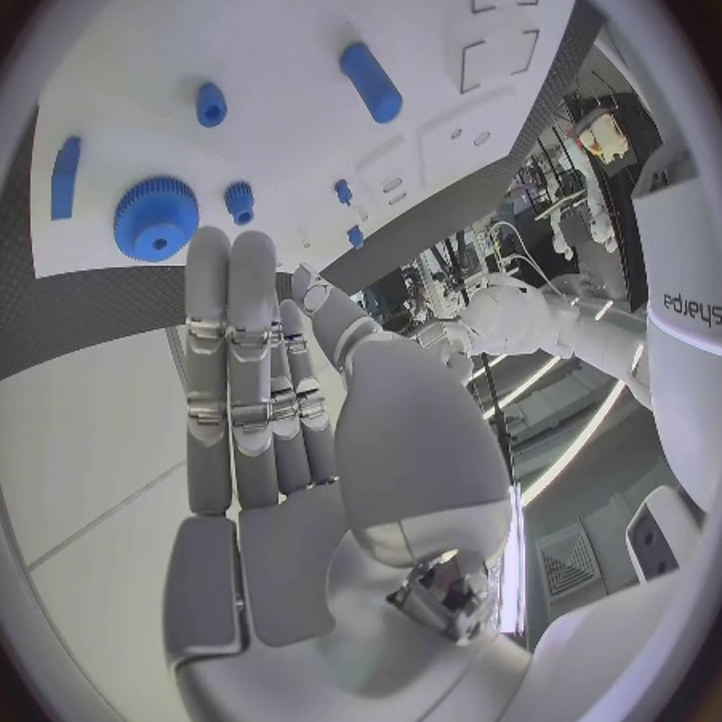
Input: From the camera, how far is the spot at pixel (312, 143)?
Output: Approx. 12.7 centimeters
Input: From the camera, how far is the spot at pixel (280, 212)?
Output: Approx. 18.6 centimeters
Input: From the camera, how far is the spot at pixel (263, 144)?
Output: Approx. 10.5 centimeters
